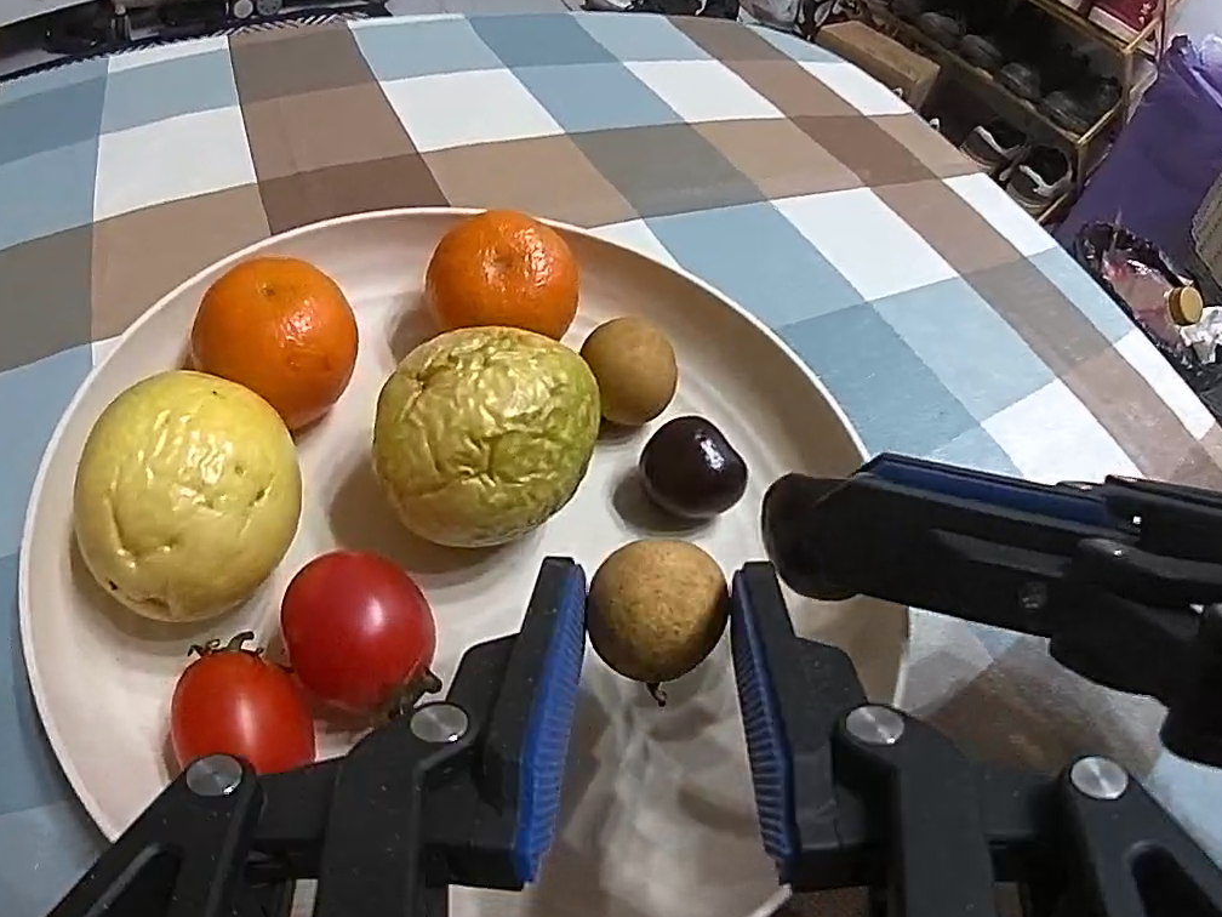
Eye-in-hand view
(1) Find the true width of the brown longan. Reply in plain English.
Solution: The real width of the brown longan is roughly 0.025 m.
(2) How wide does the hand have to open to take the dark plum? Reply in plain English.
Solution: Edge to edge, the dark plum spans 0.025 m.
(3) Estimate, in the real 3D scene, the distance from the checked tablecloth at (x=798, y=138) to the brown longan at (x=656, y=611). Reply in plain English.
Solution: A straight line from the checked tablecloth to the brown longan would be 0.298 m long.
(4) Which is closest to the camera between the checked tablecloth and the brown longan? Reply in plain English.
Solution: Of the checked tablecloth and the brown longan, the shallower in depth is the brown longan.
